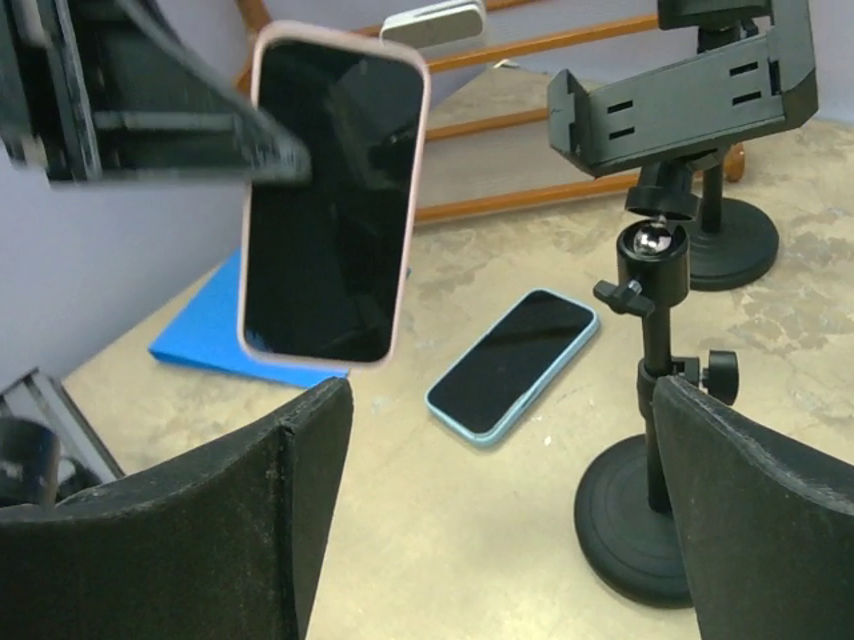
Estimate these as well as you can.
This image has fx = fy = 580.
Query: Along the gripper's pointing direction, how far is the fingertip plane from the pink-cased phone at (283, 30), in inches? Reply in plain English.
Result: Approximately 6.7 in.
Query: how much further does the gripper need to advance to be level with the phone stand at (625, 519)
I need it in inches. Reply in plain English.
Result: Roughly 2.0 in ahead of the tips.
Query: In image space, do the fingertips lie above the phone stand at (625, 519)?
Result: Yes.
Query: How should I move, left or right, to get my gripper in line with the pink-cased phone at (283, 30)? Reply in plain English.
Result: It's left for the pink-cased phone at (283, 30).
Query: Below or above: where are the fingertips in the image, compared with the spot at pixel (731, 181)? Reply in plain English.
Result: In the image, the fingertips are below the spot at pixel (731, 181).
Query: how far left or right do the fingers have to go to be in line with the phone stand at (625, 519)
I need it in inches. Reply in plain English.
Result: Looks like 2.9 in to the right.
